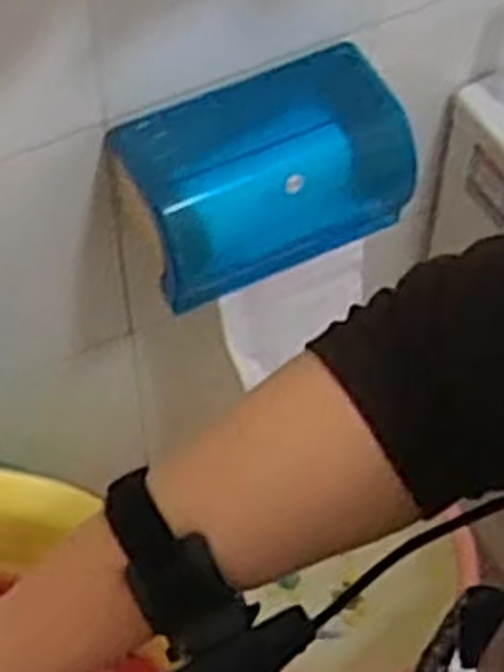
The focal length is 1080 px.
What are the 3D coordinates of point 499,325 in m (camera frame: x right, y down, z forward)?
(0.093, -0.004, 0.415)

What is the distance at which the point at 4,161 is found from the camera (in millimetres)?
951

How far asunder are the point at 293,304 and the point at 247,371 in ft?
0.30

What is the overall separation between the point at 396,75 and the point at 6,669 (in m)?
0.73

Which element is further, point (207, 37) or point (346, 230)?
point (346, 230)

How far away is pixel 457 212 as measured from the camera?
1.14 meters

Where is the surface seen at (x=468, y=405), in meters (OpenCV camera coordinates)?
(0.085, 0.027, 0.432)

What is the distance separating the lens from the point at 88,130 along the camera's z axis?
92.4cm

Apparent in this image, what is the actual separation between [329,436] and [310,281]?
1.948 feet

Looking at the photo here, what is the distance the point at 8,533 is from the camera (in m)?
0.62

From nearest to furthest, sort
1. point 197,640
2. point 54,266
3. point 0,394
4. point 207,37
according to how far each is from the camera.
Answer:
point 197,640 < point 207,37 < point 54,266 < point 0,394

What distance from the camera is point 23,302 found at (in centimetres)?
111.3

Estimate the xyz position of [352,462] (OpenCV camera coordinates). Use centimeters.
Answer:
(4.0, 5.0, 43.6)

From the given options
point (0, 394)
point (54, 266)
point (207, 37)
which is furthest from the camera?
point (0, 394)

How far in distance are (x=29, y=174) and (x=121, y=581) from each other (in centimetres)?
60.8

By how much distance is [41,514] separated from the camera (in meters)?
0.61

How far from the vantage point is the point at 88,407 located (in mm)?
1239

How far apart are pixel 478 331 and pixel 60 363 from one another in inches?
32.38

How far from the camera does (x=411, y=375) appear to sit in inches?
17.20

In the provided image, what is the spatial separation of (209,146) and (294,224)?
100 millimetres

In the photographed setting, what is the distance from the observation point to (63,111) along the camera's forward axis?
90.3cm

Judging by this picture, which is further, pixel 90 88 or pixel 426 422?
pixel 90 88

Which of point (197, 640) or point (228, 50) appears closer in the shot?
point (197, 640)
